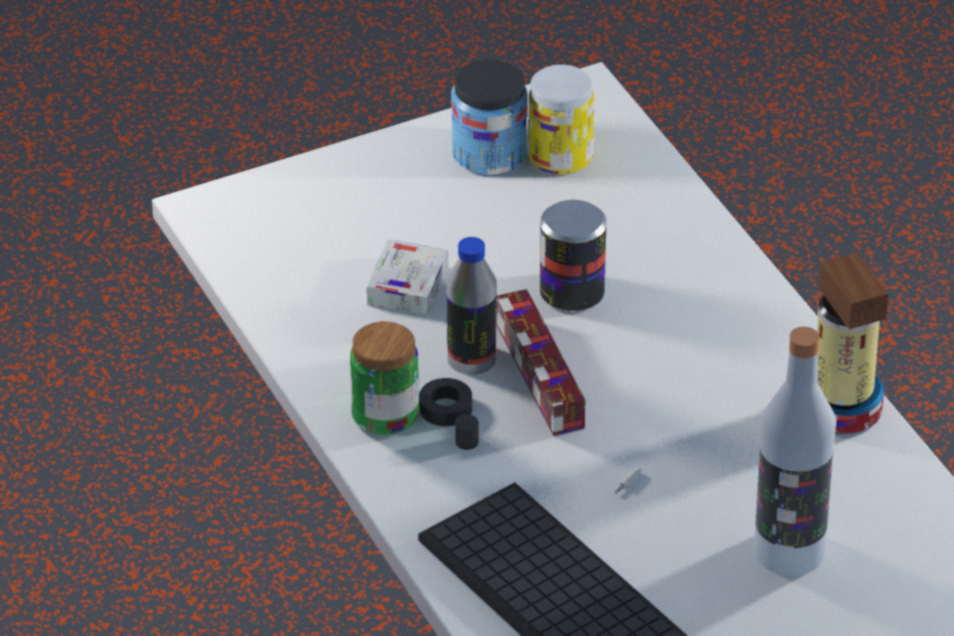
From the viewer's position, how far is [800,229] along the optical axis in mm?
5716

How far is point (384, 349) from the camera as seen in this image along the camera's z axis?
4358mm

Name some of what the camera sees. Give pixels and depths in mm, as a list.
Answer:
- bottle [471, 310]: 4427 mm
- jar [384, 378]: 4354 mm

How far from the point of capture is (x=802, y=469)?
163.48 inches

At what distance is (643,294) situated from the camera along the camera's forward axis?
459.1 cm

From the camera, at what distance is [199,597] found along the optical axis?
5.17 meters

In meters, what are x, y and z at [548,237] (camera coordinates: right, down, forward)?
(0.079, -0.090, 4.509)

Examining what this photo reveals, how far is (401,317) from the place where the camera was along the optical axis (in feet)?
14.97

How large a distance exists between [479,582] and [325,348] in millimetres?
420

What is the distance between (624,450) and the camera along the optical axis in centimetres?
439.7

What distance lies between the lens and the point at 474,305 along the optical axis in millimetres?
4423

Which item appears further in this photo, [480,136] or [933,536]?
[480,136]

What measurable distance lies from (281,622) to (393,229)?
0.68 m

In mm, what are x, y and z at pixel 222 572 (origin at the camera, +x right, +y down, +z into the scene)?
(-326, 326, 5201)

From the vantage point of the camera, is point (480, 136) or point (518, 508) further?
point (480, 136)

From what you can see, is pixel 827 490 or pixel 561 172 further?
pixel 561 172

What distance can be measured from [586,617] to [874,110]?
6.224 feet

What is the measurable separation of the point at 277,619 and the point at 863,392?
1.05 metres
